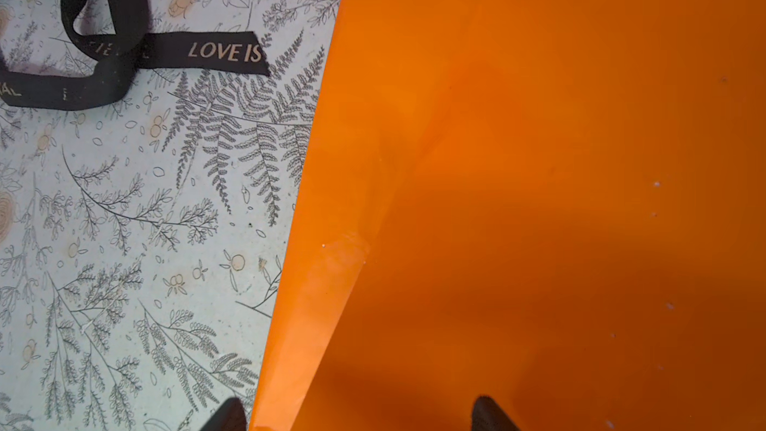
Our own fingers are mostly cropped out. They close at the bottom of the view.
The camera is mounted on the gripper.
| the black ribbon at (226, 53) sideways distance from gripper | 7.6 centimeters left. |
| forward gripper travel left to the black ribbon at (226, 53) | 17.7 centimeters. |
| Camera frame vertical offset sign from the gripper axis for the black ribbon at (226, 53) | Up. |
